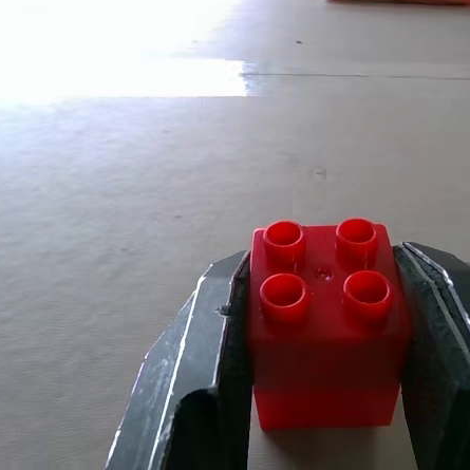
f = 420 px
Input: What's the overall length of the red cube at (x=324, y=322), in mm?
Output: approximately 45 mm
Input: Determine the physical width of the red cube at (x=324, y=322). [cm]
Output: approximately 2.8 cm
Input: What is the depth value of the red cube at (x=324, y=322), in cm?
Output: approximately 7.4 cm
